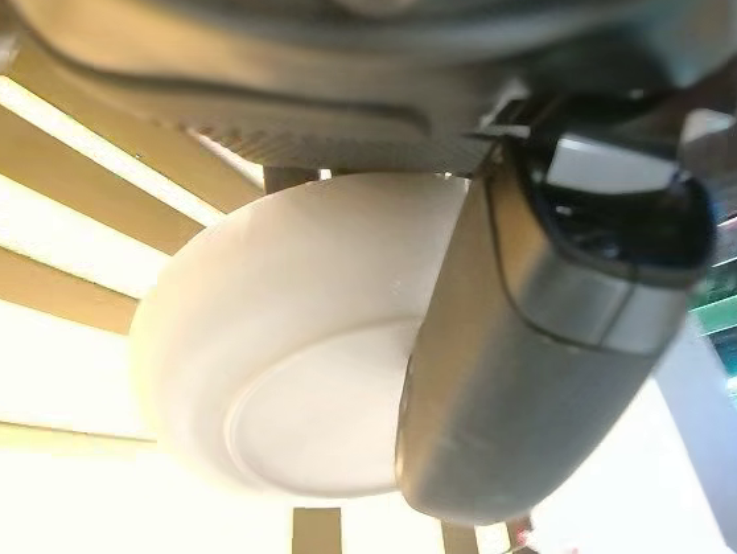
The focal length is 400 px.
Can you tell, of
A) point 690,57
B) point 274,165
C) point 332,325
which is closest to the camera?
point 690,57

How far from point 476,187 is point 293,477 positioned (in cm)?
13.9

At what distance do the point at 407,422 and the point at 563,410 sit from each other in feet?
0.145

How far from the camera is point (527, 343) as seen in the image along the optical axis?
2.36 inches

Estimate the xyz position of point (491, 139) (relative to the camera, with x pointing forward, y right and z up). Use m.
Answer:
(0.057, 0.018, 0.020)

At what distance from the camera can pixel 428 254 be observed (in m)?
0.105

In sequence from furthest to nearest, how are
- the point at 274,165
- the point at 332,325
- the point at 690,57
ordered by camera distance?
the point at 332,325 > the point at 274,165 > the point at 690,57

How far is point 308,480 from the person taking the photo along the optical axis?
0.161 m

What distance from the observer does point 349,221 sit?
112 mm

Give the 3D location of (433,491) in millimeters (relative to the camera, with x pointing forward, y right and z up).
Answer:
(94, 15, -51)

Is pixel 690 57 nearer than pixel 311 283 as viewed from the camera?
Yes

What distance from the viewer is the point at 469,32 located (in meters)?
0.045

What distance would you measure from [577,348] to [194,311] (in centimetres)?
10.2

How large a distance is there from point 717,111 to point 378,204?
7.6cm

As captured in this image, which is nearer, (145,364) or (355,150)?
(355,150)

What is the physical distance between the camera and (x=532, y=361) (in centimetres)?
6.2

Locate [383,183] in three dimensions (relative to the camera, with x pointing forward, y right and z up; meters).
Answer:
(0.112, 0.004, 0.026)

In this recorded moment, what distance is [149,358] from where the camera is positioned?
0.412ft

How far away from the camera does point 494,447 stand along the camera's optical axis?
0.252ft

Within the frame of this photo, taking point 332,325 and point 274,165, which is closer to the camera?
point 274,165

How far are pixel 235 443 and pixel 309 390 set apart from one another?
33 millimetres

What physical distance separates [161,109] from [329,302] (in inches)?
2.63

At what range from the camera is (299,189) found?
117mm
